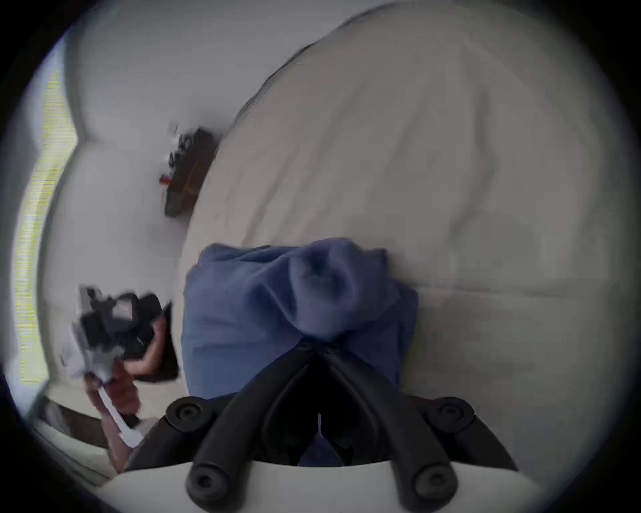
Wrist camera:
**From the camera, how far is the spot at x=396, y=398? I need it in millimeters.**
It's 51 millimeters away.

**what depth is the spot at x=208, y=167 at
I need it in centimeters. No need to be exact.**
137 centimeters or so.

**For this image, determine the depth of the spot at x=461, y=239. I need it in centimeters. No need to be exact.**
Somewhere near 8 centimeters.

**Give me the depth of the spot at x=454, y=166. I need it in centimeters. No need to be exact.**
Approximately 8 centimeters.

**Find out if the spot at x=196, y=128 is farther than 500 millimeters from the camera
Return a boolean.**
True

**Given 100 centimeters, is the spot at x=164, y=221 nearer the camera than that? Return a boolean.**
False

